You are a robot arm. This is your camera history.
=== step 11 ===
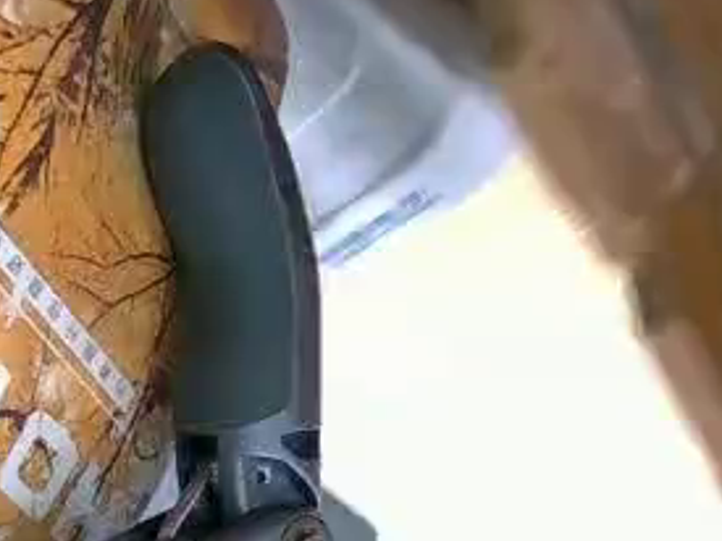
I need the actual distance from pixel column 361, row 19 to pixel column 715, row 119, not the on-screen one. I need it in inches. Around 1.9 inches
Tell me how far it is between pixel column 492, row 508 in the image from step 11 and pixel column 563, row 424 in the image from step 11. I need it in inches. Around 2.1 inches
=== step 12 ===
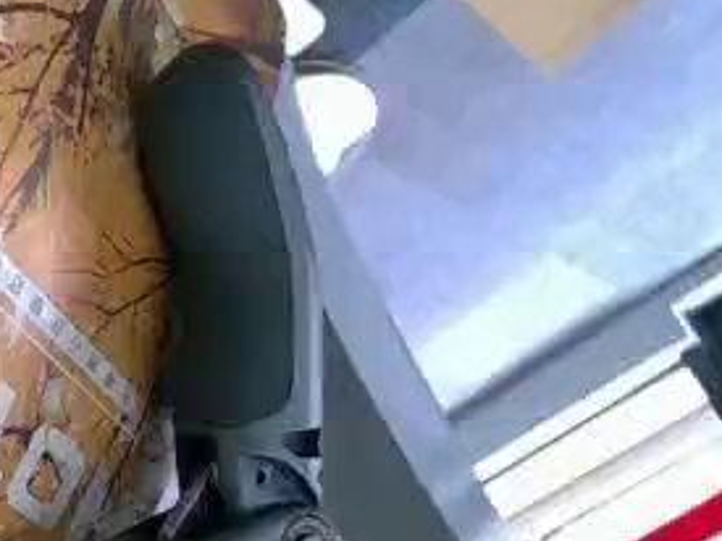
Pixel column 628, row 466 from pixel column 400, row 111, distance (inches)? Around 95.5 inches
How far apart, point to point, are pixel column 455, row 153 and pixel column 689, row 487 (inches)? Around 84.8 inches
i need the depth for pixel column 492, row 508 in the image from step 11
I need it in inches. Around 13.8 inches
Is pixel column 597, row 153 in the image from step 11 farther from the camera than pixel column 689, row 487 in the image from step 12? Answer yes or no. No
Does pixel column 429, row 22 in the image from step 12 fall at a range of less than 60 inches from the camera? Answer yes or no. No
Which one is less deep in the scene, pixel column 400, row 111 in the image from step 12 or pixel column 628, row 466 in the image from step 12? Pixel column 400, row 111 in the image from step 12
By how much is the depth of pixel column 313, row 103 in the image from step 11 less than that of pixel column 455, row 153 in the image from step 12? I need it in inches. 90.1 inches
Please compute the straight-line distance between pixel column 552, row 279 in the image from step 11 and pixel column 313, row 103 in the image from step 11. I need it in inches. Around 4.1 inches
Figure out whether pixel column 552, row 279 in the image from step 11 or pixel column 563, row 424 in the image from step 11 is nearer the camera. Pixel column 552, row 279 in the image from step 11
